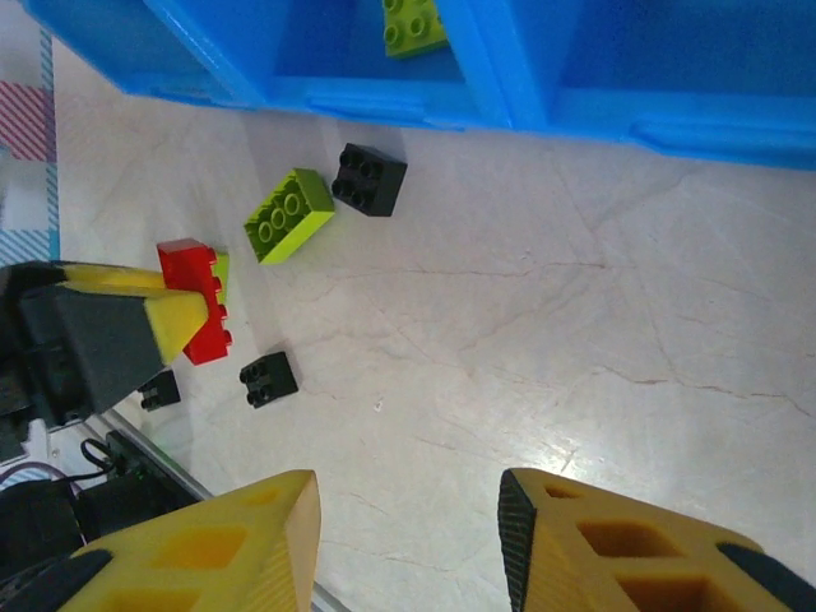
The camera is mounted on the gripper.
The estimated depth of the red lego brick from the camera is 263 millimeters.
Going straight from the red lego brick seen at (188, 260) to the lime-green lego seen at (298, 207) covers 74 millimeters.
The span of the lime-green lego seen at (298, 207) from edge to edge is 39 millimeters.
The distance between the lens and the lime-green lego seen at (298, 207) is 303 millimeters.
